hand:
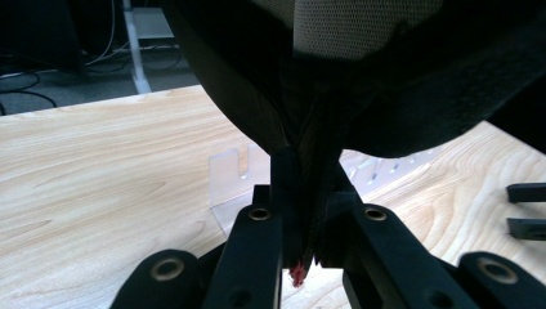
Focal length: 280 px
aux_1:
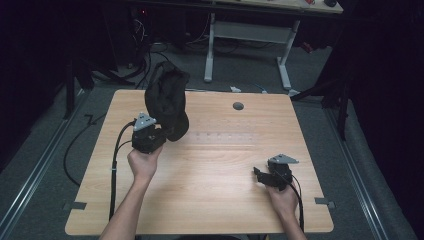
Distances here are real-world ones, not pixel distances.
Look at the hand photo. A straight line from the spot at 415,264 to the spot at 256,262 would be 3.3 cm long.
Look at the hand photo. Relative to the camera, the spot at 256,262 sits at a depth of 5.8 cm.
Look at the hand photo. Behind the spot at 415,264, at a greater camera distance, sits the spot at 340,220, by 2.3 cm.
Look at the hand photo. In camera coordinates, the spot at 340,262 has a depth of 8.4 cm.
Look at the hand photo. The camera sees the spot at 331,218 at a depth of 8.0 cm.
